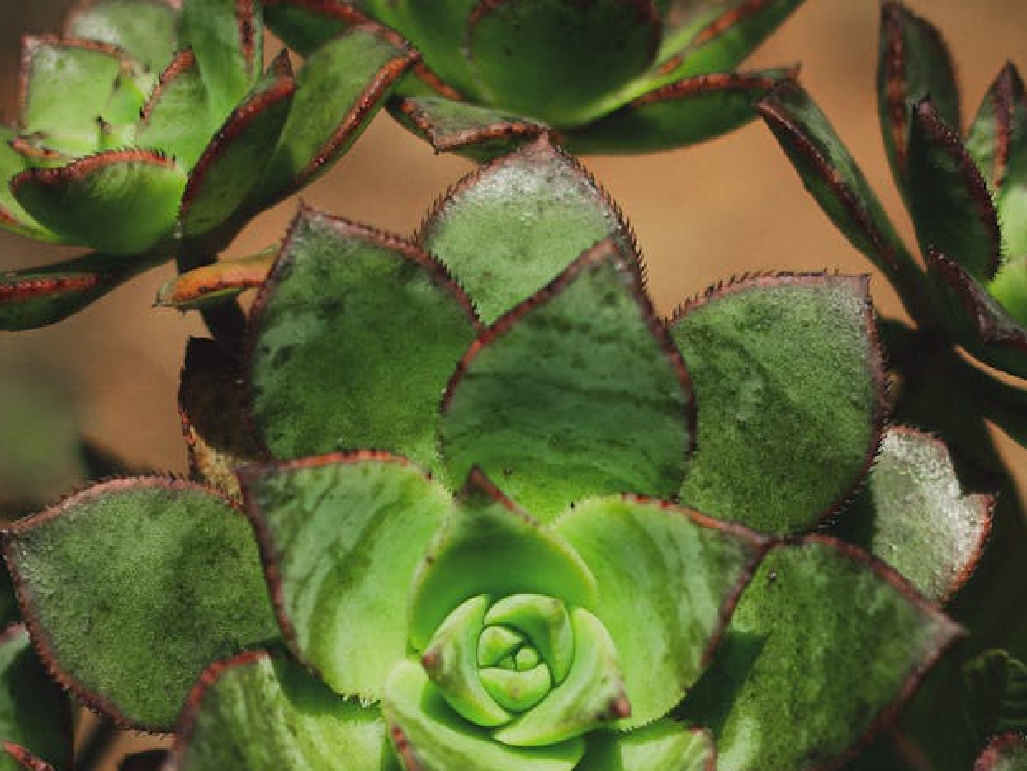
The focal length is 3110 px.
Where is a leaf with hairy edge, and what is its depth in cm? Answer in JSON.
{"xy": [139, 593], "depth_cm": 32.5}
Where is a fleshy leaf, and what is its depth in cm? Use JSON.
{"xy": [572, 395], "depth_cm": 31.9}
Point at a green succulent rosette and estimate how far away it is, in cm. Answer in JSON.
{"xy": [539, 33], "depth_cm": 36.4}
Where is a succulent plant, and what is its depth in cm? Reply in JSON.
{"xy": [515, 643], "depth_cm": 32.9}
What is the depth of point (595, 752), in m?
0.326
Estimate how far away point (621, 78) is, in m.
0.373
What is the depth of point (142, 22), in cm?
38.7
